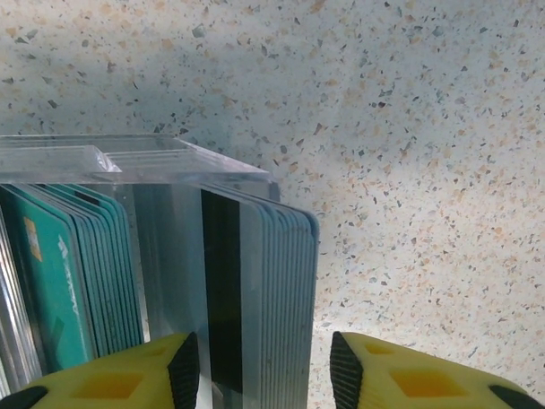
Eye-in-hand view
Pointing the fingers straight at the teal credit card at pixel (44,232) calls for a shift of 4.9 cm left and 3.6 cm up.
